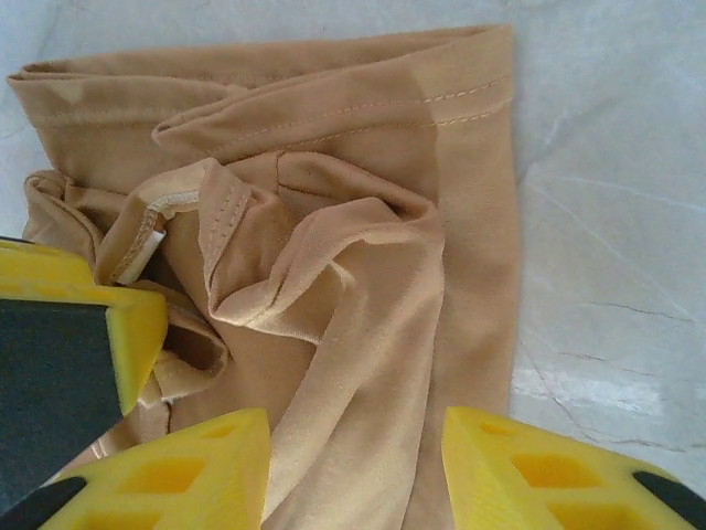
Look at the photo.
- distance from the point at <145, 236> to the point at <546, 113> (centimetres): 13.5
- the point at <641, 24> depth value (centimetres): 9.7
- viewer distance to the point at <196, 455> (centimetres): 7.1
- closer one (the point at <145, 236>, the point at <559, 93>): point at <559, 93>
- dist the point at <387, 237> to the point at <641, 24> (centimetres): 7.5
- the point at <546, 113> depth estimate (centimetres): 11.0
